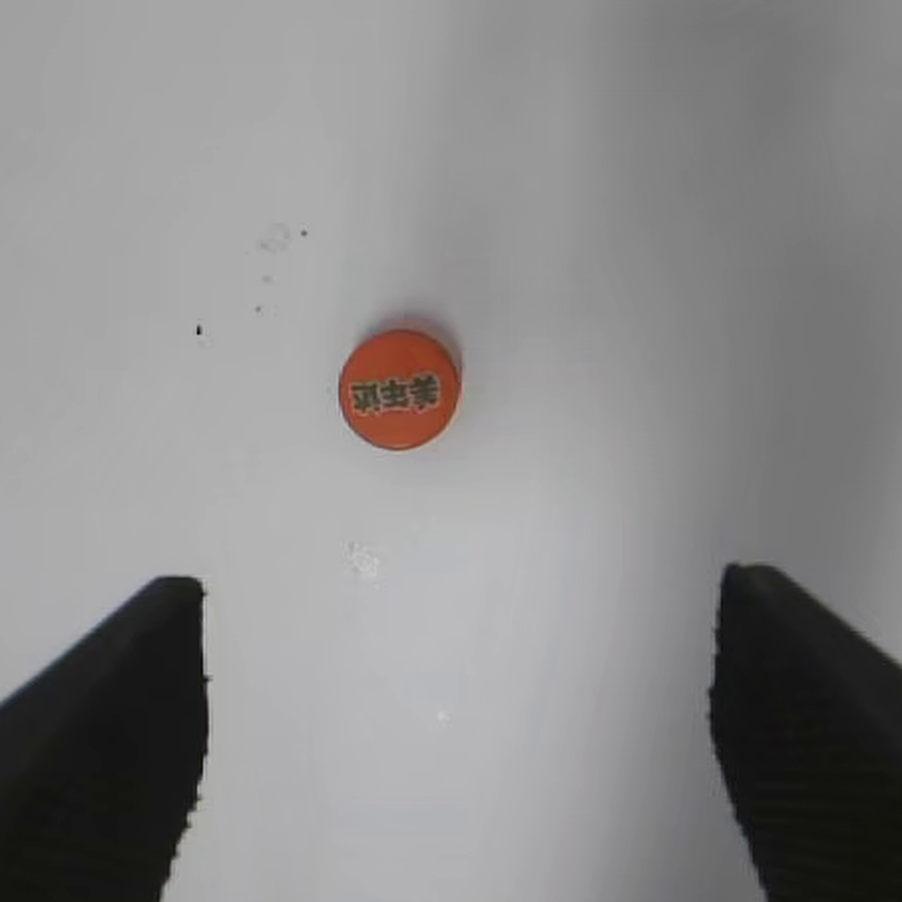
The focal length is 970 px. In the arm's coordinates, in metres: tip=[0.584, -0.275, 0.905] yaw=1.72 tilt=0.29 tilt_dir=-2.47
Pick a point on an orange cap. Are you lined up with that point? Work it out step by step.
Orange cap: pixel (399, 383)
Spot straight below the gripper: (528, 456)
Offset right in the picture ≈ -0.030 m
Offset up in the picture ≈ 0.020 m
Picture right, in the arm's axes = (cos(yaw), sin(yaw)) = (cos(1.72), sin(1.72)) = (-0.149, 0.989)
Picture up, in the arm's axes = (-sin(yaw), cos(yaw)) = (-0.989, -0.149)
Move = offset right × picture right + offset up × picture up = -0.030 × (-0.149, 0.989) + 0.020 × (-0.989, -0.149) = (-0.015, -0.033) m
Goal = tip + move = (0.584, -0.275) + (-0.015, -0.033) = (0.569, -0.308) m
Distance to move = √((-0.015)² + (-0.033)²) = 0.036 m
Lined up (within 0.02 m)? 0.036 ≥ 0.02, so no
